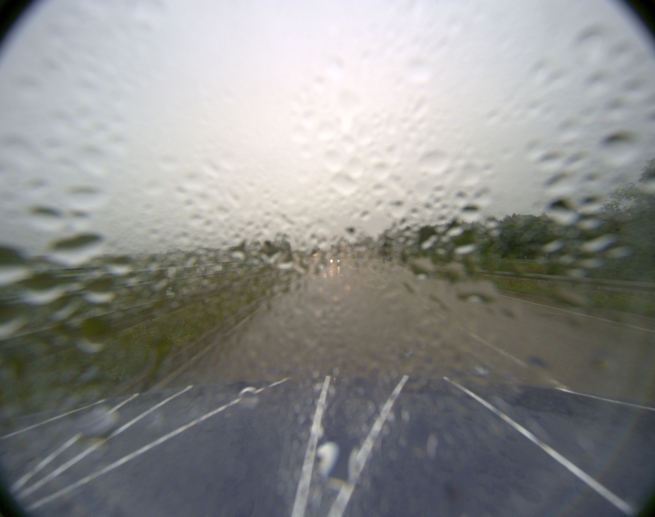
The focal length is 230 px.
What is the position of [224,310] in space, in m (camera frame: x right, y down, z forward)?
(-3.04, 1.45, 6.71)

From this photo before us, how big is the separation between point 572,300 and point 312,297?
8.74 m

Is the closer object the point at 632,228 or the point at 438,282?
the point at 632,228

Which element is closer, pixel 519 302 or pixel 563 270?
pixel 519 302

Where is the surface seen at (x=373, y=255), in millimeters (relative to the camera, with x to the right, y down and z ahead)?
(12246, -1623, 63537)

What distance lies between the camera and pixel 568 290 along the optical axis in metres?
7.71

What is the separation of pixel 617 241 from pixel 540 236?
3216 inches

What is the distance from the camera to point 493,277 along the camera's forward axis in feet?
37.2

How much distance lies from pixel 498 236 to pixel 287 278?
83.7 metres

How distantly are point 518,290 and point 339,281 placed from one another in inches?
364

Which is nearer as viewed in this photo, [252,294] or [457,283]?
[252,294]

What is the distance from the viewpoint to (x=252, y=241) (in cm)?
6718

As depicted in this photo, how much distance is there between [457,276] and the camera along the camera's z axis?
1480cm

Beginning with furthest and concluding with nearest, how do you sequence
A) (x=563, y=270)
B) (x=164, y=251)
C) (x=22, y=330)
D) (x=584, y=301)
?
(x=563, y=270), (x=584, y=301), (x=22, y=330), (x=164, y=251)

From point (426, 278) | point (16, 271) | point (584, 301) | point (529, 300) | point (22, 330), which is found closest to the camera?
point (22, 330)

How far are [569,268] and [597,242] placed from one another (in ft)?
191

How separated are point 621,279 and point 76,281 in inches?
715

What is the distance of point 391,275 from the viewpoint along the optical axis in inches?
787

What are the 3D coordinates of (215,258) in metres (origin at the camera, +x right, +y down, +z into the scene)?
(-34.84, -0.83, 70.73)

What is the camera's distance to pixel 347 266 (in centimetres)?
3437

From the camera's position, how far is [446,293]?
10137 millimetres

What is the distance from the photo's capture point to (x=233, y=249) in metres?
57.6

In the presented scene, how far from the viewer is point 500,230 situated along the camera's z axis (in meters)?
76.0
